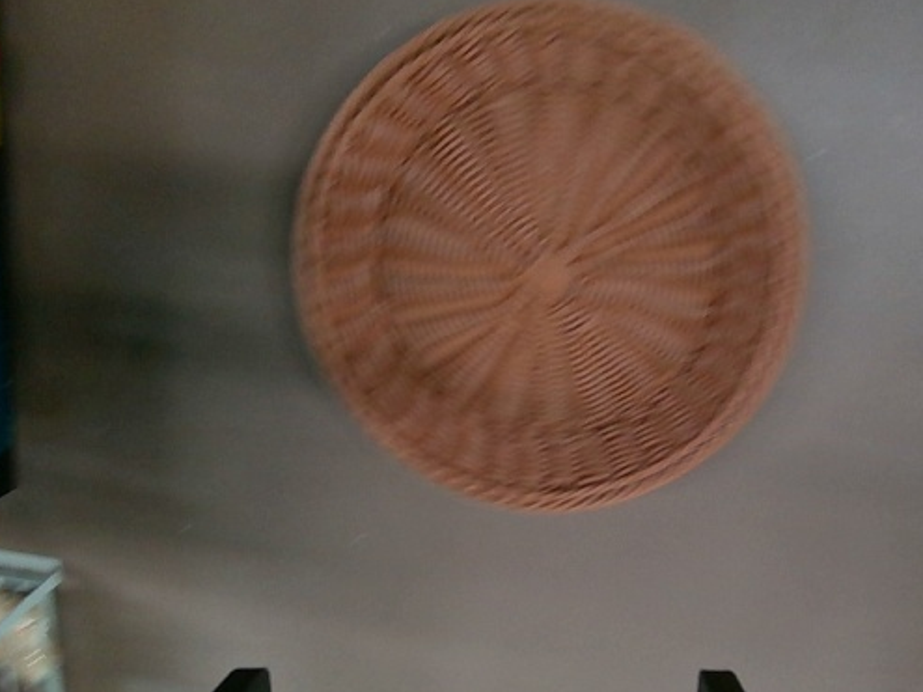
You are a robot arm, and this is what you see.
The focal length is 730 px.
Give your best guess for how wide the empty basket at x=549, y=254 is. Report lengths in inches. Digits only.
11.4
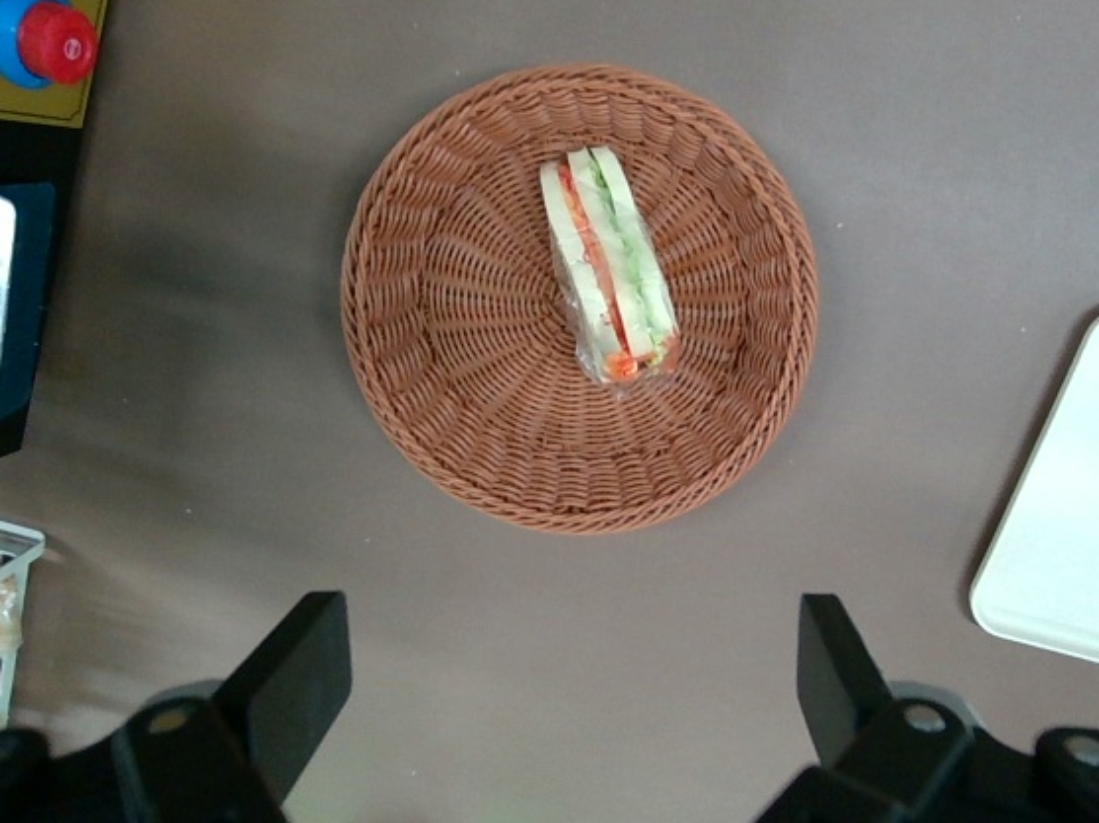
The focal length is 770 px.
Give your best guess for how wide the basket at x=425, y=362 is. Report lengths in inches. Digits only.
11.6
